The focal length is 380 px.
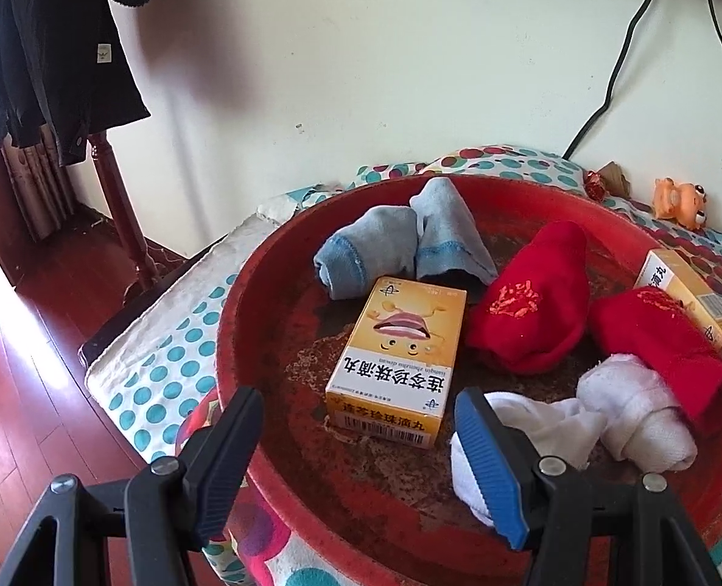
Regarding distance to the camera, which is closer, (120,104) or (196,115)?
(120,104)

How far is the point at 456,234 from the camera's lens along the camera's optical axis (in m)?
0.22

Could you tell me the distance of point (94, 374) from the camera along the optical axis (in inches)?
14.99

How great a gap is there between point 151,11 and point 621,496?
1118 millimetres

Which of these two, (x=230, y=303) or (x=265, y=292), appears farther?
(x=265, y=292)

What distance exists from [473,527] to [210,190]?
0.96 m

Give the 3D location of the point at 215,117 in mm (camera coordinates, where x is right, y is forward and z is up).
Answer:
(-327, 729, 394)

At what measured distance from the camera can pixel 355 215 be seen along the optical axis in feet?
0.95

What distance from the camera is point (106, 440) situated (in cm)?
77.3

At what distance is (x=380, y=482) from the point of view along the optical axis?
0.15 metres

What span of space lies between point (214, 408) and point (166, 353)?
27.6 centimetres

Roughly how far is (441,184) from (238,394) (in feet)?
0.68

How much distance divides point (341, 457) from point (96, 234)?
81.78 inches

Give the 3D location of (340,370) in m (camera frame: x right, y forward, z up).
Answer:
(-0.009, 0.164, -0.035)

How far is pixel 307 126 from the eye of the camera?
2.020 ft

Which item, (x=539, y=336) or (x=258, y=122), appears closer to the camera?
(x=539, y=336)

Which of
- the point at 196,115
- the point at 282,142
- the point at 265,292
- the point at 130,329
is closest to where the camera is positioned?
the point at 265,292

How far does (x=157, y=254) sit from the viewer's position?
1.28 m

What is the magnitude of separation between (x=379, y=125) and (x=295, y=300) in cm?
40.2

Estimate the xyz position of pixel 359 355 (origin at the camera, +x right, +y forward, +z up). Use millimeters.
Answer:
(-1, 170, -29)

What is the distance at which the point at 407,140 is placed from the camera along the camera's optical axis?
1.732ft

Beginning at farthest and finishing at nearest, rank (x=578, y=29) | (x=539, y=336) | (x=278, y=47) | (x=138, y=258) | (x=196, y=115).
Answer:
(x=138, y=258)
(x=196, y=115)
(x=278, y=47)
(x=578, y=29)
(x=539, y=336)

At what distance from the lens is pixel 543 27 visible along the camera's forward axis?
32.4 cm
